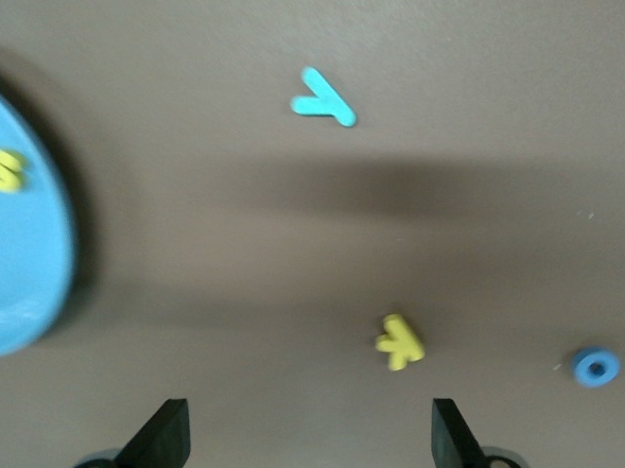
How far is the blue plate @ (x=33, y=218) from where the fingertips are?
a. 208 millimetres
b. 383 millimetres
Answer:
a. 208 millimetres
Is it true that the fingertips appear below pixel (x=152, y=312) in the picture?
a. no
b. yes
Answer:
b. yes
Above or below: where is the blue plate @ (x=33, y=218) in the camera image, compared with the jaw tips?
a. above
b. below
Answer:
a. above
